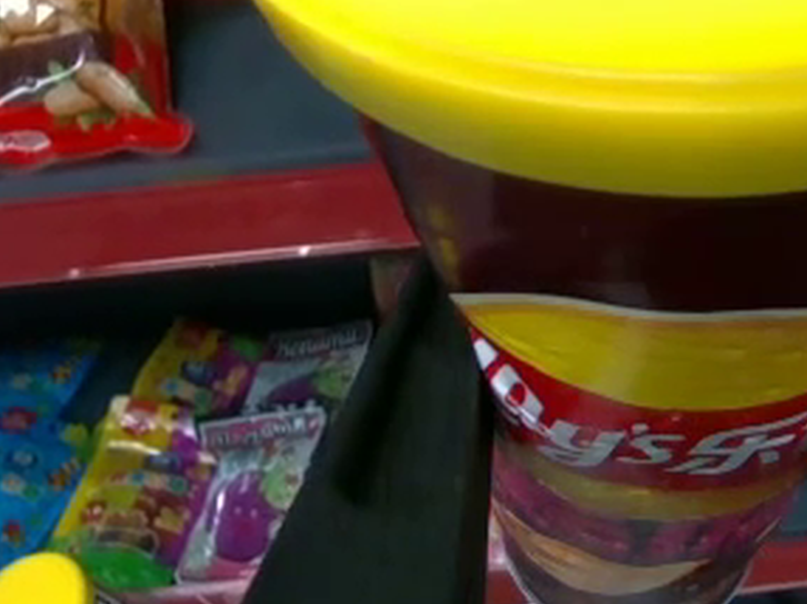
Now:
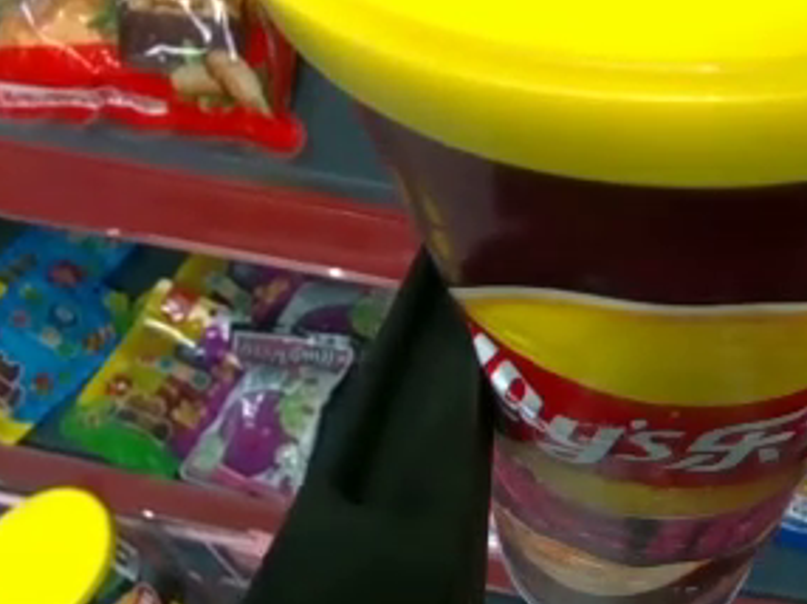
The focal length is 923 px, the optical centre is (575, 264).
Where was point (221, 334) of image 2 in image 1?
[188, 435]
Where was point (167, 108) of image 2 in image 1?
[49, 138]
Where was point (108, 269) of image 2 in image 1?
[60, 404]
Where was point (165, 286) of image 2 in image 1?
[121, 403]
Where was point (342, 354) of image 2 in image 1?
[314, 417]
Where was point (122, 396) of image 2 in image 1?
[99, 519]
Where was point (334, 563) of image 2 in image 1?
on the gripper
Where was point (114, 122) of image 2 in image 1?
out of view
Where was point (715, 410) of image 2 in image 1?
on the gripper
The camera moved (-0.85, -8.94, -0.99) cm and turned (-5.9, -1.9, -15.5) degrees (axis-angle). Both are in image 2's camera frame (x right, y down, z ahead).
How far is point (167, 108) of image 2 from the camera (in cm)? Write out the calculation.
Match in image 1: (49, 138)
Lens distortion: small
Without the rotation = (49, 138) rotated by (5.9, 1.9, 15.5) degrees = (141, -91)
Disparity in y = -91 - 108 = -199 px
Pixels from centre = -91 - 264 = -355 px
Depth = (focal length * move down - pixels from centre * move ahead) / disparity = (923 * (-8.94) - (-355) * (-0.99)) / (-199) = (-8251.62 - 351.45) / (-199) = -8603.07 / (-199) = 43.2 cm
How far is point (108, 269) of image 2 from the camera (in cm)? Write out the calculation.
Match in image 1: (60, 404)
Lens distortion: small
Without the rotation = (60, 404) rotated by (5.9, 1.9, 15.5) degrees = (95, 172)
Disparity in y = 172 - 269 = -97 px
Pixels from centre = 172 - 264 = -92 px
Depth = (focal length * move down - pixels from centre * move ahead) / disparity = (923 * (-8.94) - (-92) * (-0.99)) / (-97) = (-8251.62 - 91.08) / (-97) = -8342.7 / (-97) = 86.0 cm
